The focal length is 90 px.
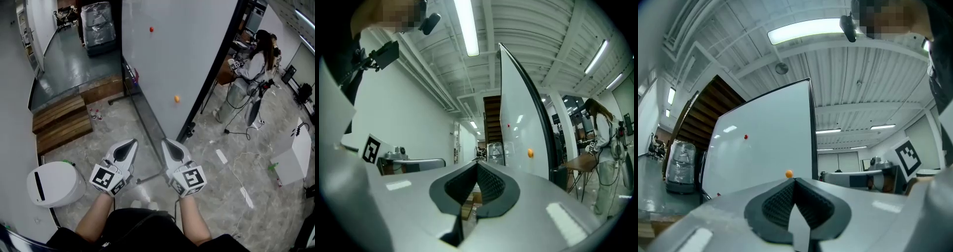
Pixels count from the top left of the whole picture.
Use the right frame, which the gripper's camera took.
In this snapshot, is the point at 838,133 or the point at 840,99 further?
the point at 838,133

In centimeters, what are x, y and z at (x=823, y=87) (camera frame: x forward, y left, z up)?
(190.4, -62.7, 88.3)

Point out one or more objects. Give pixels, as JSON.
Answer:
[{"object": "whiteboard", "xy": [760, 144]}]

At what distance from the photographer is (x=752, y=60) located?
1330 millimetres

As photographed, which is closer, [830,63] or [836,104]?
[830,63]

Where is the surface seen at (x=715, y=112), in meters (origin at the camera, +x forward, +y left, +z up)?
(1.849, 2.155, 0.385)

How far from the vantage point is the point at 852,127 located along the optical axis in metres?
3.455

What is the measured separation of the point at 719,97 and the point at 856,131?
16.577 ft

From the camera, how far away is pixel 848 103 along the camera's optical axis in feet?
7.445

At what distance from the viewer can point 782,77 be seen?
5.577 ft

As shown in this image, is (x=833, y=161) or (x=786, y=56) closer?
(x=786, y=56)

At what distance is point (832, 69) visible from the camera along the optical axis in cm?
150.8

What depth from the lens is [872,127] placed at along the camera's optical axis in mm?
2677

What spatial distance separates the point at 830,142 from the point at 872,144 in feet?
8.601

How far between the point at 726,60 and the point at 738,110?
57.85 inches

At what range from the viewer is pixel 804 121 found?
42.6cm

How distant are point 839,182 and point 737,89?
7.133ft

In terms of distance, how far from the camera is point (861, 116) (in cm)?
271.6
